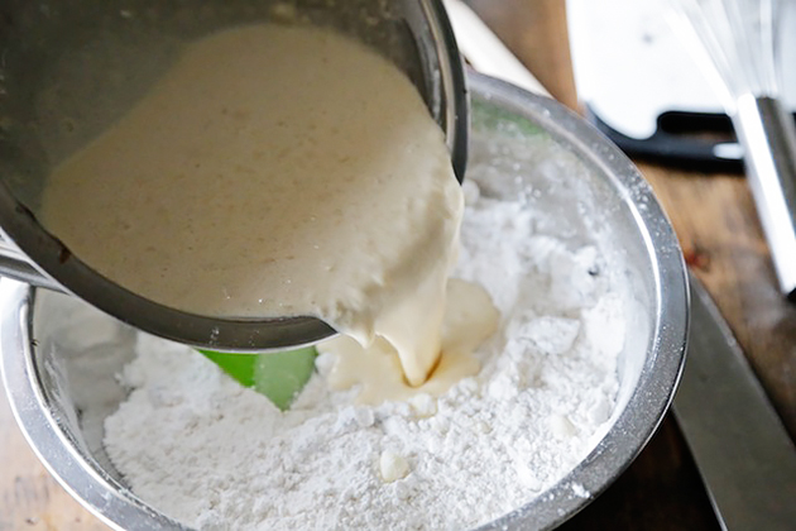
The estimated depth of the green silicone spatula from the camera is 51.9 cm.
